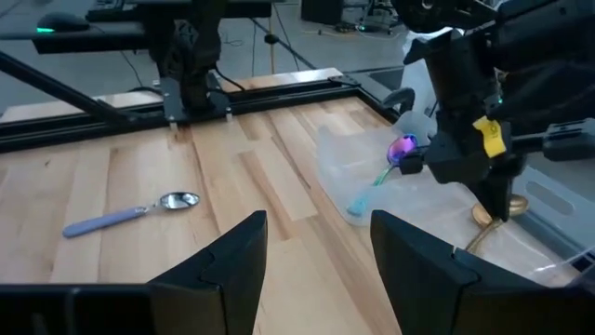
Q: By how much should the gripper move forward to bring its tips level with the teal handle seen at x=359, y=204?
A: 11 inches
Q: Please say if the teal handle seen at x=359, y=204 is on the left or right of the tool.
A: right
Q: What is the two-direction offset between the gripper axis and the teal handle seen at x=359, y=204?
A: 3 inches to the right; 6 inches down
